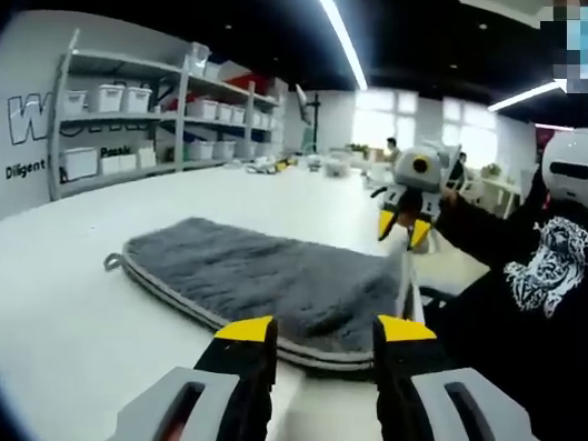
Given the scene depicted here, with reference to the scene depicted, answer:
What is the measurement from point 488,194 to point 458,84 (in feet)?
8.442

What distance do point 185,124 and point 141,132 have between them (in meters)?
0.747

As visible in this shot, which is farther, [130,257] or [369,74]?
[369,74]

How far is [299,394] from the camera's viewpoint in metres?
0.128

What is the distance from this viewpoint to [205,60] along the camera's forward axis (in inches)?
94.30

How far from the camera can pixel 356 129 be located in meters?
5.449

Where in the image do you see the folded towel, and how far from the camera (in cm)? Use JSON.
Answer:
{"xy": [273, 282], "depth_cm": 23.7}

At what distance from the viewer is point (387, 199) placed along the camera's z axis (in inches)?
13.64

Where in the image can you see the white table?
[62, 316]

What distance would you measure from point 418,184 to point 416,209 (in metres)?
0.045

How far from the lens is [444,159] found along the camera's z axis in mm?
319

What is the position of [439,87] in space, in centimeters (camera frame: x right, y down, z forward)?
(330.9, -314.5, 408.1)

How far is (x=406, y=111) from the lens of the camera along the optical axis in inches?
192.51

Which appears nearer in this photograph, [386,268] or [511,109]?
[386,268]

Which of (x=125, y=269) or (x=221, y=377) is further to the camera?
(x=125, y=269)

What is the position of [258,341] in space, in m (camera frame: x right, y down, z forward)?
(-0.016, 0.051, 0.090)

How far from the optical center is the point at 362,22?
247.0 cm

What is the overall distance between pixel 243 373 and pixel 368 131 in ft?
19.783

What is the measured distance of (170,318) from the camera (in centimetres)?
19.1
